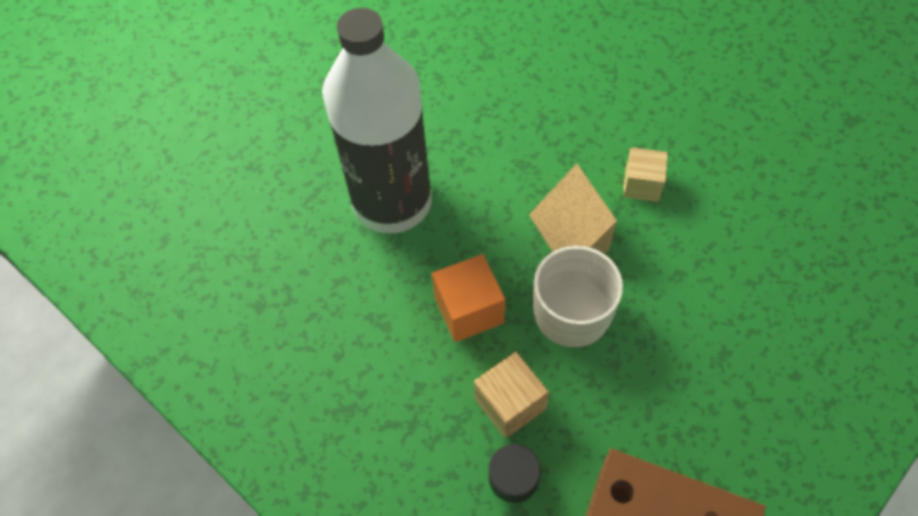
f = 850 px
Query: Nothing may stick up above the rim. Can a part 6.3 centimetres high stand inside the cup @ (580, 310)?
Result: no
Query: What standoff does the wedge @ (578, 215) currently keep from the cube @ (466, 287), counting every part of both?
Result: 6.3 centimetres
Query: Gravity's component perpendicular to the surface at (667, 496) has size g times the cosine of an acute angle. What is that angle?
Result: 0°
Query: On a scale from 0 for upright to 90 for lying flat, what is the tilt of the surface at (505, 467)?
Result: 90°
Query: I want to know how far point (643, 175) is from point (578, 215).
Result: 6.7 centimetres
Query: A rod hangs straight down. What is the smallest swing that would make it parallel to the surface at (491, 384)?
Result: 90°
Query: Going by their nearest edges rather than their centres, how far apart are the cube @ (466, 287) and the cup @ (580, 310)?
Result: 2.3 centimetres
